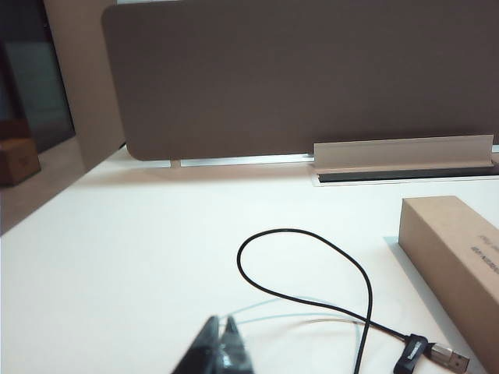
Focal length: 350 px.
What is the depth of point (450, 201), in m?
0.437
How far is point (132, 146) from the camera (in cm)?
82.0
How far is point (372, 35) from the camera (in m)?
0.692
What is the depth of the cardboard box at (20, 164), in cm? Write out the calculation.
Real size ≈ 39.7 cm
Edge pixels: (20, 138), (20, 181)
Size in the image = 181 - 138 = 43 px
Depth = focal length × real size / size in the image = 350 × 39.7 / 43 = 323.1 cm
